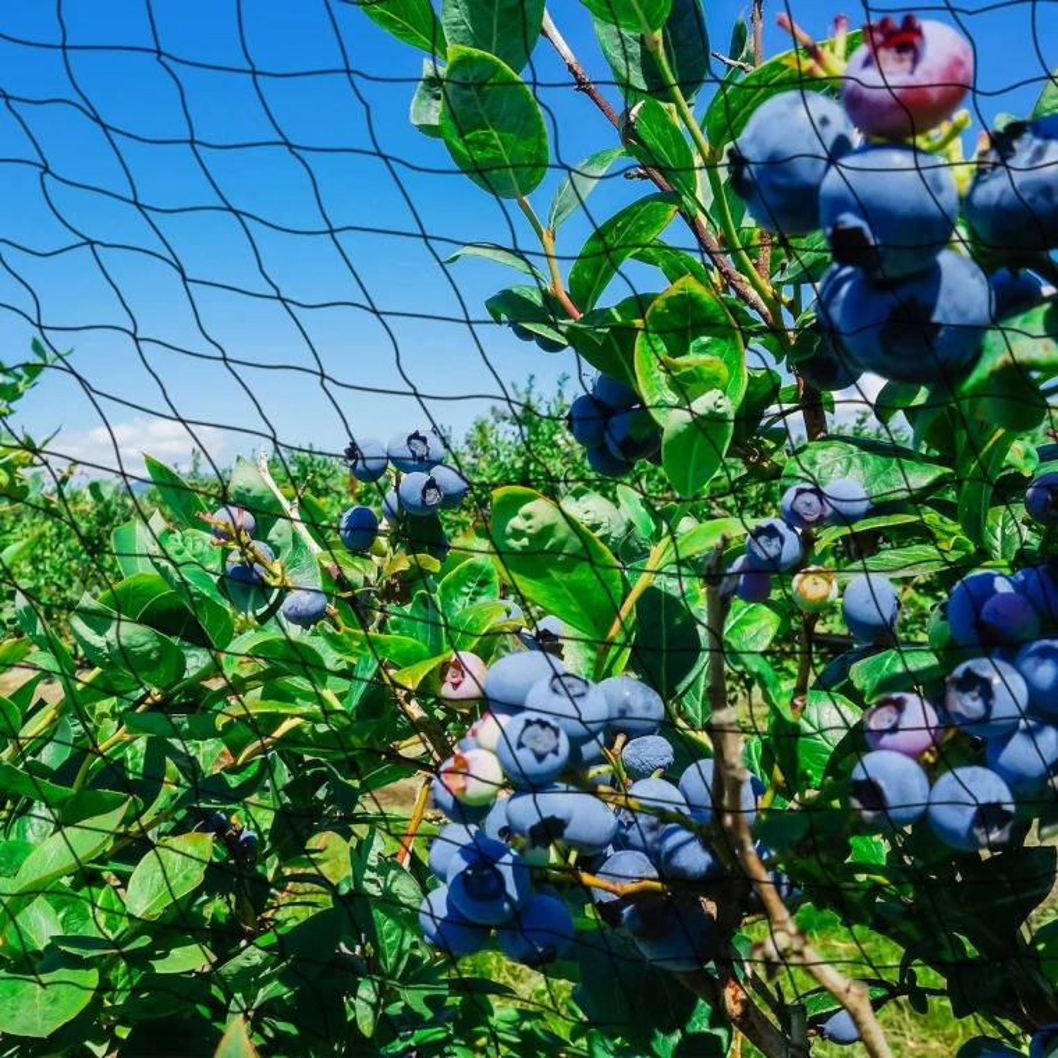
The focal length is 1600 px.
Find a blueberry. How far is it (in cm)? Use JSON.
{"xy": [916, 320], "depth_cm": 16.9}
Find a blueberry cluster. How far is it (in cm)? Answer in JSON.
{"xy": [897, 208], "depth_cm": 16.6}
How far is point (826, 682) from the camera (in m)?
0.224
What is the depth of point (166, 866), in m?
0.235
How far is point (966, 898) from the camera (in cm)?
20.5
